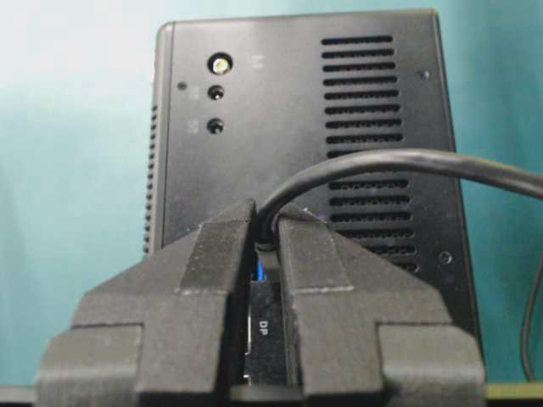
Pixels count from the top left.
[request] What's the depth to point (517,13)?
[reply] 16.4 in
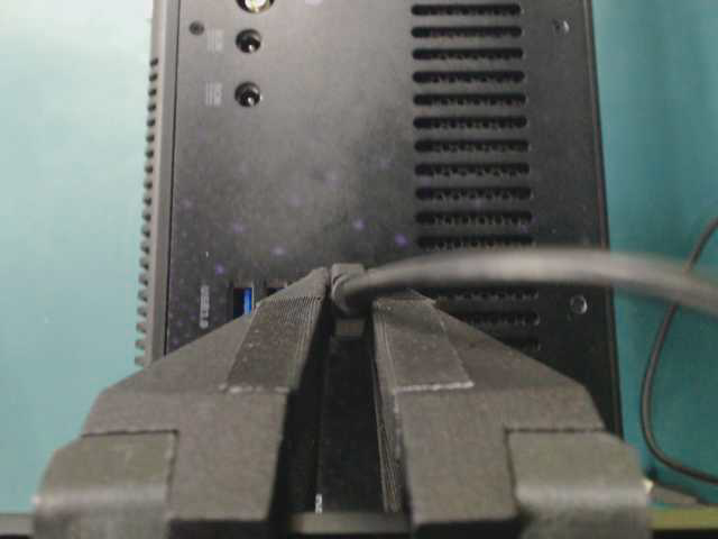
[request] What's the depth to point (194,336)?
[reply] 6.9 in
